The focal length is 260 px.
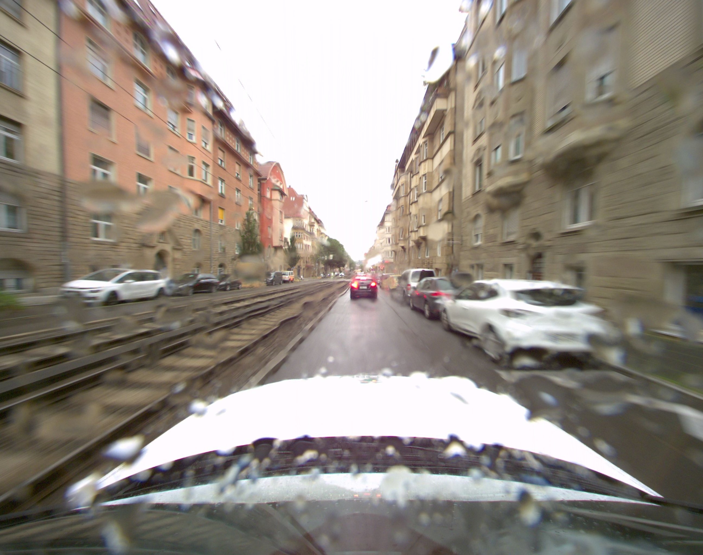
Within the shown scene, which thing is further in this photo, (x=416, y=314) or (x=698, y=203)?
(x=416, y=314)

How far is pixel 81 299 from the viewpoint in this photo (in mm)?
11382

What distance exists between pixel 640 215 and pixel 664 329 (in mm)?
2745

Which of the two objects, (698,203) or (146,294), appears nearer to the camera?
(698,203)

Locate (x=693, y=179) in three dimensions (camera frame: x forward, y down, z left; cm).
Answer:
(565, -205, -724)

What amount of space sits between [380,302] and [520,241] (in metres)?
7.00

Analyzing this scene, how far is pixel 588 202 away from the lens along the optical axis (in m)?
8.43

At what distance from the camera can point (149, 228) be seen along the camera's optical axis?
65.3 feet

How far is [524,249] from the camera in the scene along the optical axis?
11027 mm

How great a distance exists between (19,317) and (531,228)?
1894cm

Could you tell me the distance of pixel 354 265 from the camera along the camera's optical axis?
16138mm

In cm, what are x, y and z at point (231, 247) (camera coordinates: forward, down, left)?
(3259, -349, 1553)

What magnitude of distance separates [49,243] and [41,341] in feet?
39.5

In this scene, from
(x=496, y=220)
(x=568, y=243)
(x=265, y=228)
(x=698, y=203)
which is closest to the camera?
(x=698, y=203)

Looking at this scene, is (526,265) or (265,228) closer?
(526,265)

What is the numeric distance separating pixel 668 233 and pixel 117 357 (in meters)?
11.6

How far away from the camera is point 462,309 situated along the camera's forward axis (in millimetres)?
5956

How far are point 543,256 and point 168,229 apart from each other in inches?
1011

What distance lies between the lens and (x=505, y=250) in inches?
496

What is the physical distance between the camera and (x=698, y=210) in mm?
5336

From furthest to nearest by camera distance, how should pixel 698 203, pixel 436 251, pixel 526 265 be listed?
1. pixel 436 251
2. pixel 526 265
3. pixel 698 203

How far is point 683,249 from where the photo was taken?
5.65 metres

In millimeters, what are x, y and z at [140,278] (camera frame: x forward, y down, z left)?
(13538, 139, 11122)
